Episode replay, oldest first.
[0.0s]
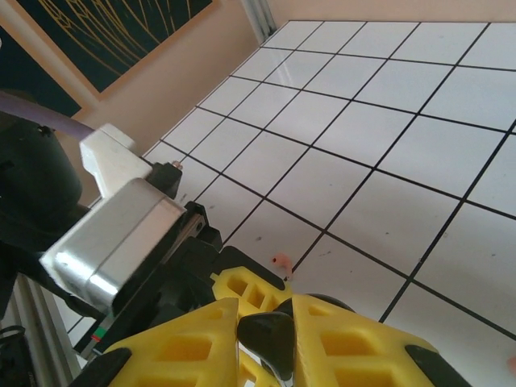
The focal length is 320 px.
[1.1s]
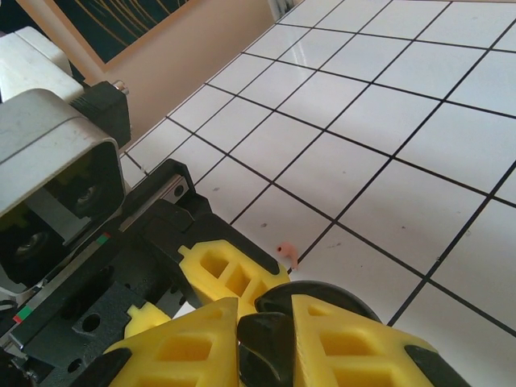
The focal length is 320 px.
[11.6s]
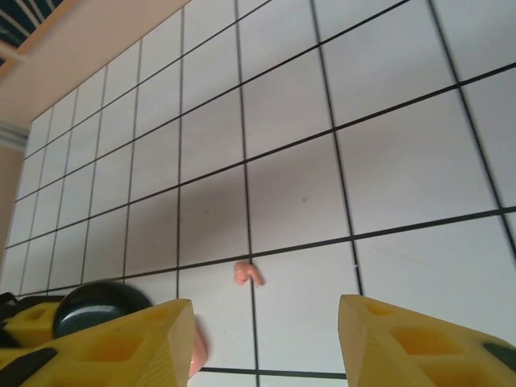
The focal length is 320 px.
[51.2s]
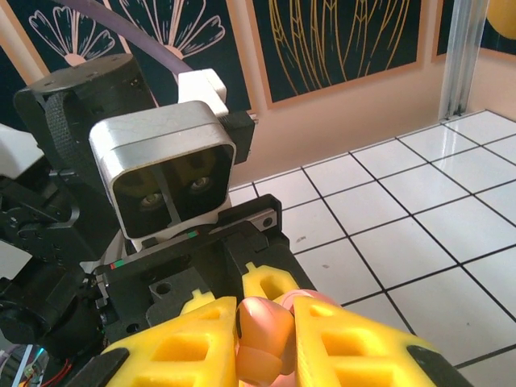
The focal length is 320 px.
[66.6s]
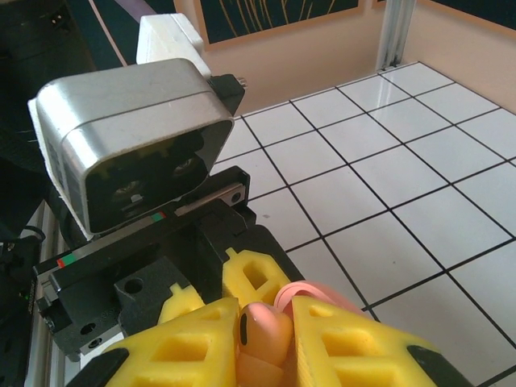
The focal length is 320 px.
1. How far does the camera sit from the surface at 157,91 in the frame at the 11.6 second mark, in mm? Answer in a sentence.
The camera is 471 mm from the surface at 157,91 in the frame at the 11.6 second mark.
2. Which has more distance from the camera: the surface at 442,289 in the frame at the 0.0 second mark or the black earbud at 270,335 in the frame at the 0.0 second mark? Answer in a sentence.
The surface at 442,289 in the frame at the 0.0 second mark, it's more distant.
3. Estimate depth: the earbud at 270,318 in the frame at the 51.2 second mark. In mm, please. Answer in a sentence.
It's roughly 83 mm from the lens.
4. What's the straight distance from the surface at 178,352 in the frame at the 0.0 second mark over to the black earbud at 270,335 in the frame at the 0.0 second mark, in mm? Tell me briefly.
26 mm or so.
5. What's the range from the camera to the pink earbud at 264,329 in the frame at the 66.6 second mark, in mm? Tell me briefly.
Approximately 82 mm.
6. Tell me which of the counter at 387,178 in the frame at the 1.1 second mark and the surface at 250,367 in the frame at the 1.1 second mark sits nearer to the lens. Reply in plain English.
The surface at 250,367 in the frame at the 1.1 second mark, I think.
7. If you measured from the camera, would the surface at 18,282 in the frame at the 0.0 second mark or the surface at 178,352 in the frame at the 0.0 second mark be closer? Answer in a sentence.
The surface at 178,352 in the frame at the 0.0 second mark is closer.
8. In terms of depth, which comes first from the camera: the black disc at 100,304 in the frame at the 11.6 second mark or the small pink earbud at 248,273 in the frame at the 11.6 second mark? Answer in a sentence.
Pretty sure it's the black disc.
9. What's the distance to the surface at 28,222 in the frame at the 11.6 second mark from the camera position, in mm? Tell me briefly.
Approximately 614 mm.
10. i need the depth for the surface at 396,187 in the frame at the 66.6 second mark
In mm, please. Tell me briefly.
442 mm from the camera.
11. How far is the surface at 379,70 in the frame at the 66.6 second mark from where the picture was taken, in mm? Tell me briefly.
Roughly 718 mm.
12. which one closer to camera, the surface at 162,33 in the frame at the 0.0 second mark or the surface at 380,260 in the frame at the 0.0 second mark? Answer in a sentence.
The surface at 380,260 in the frame at the 0.0 second mark is nearer.
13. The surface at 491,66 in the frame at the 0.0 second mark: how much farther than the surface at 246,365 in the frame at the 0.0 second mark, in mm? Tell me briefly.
Around 257 mm, I think.
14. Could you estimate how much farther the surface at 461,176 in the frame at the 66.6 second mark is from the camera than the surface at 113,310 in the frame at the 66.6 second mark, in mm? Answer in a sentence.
It's 314 mm farther away.
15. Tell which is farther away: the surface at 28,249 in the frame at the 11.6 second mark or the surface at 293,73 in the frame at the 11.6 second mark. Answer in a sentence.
That would be the surface at 28,249 in the frame at the 11.6 second mark.
